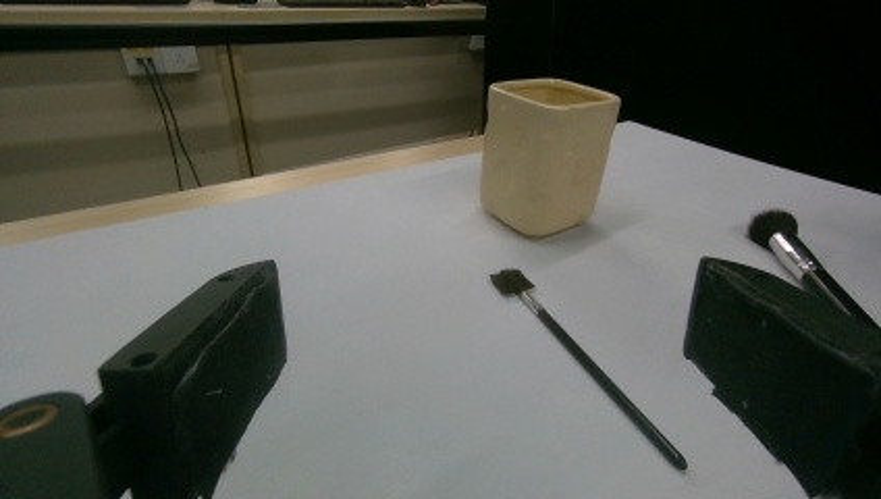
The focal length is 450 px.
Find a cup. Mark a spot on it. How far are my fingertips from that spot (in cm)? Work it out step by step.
Where the fingertips would meet: pixel (479, 279), depth ~ 11.4 cm
Cup: pixel (547, 156), depth ~ 32.6 cm
Forward = object depth - fingertip depth = 32.6 - 11.4 = 21.2 cm
Right of the fingertips ~ 6.7 cm
Down from the fingertips ~ -7.5 cm
Total distance = sqrt(forward**2 + right**2 + down**2) = sqrt(21.2**2 + 6.7**2 + (-7.5)**2) = 23.5 cm
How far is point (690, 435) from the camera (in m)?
0.22
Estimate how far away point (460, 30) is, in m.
1.29
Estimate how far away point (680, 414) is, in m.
0.23
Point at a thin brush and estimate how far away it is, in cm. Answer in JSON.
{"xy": [589, 364], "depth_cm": 25.0}
